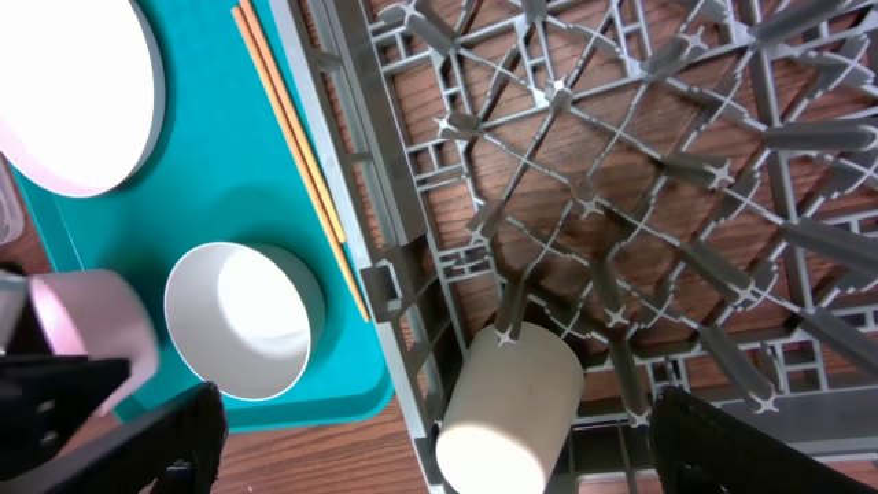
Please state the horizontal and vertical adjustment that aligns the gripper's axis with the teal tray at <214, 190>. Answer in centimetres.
17.5 centimetres left, then 3.4 centimetres down

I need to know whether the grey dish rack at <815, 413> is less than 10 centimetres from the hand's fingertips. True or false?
false

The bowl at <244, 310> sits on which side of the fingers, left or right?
left

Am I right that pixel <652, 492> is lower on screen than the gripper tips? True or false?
true

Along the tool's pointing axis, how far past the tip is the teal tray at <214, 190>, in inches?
10.3 inches

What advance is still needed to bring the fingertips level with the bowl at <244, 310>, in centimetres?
23.1 centimetres

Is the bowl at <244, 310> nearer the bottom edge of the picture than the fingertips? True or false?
false

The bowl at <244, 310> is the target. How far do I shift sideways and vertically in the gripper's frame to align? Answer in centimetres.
15.5 centimetres left, then 12.6 centimetres down

